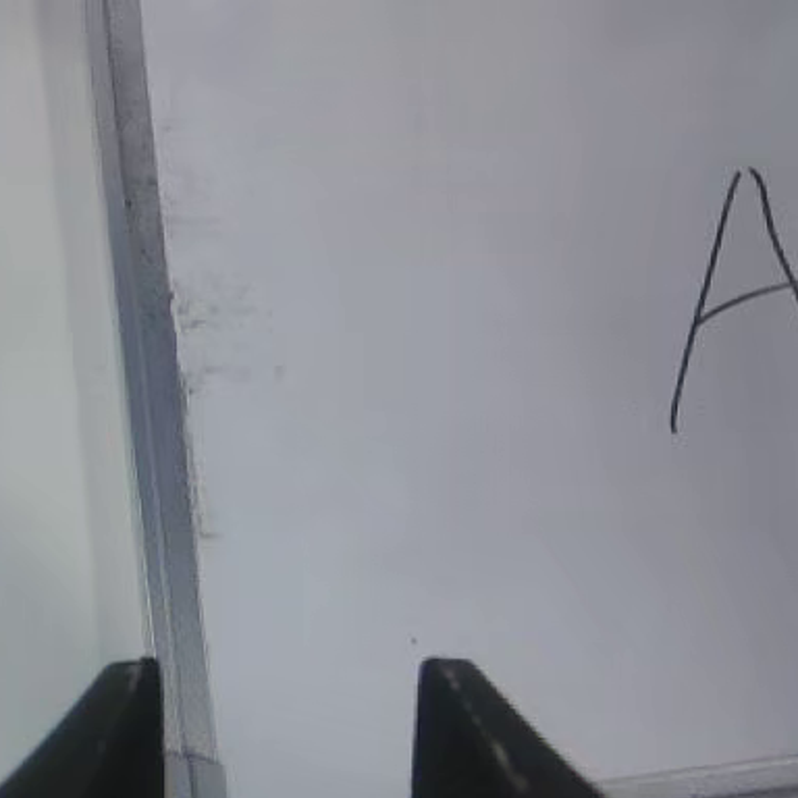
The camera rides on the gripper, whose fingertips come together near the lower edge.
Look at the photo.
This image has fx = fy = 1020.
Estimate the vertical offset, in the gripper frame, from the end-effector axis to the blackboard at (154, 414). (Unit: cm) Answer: It's 2.7 cm down in the gripper's frame.
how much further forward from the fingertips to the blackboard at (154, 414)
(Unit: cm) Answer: About 21.2 cm, forward only.
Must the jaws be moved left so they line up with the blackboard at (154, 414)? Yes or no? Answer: yes
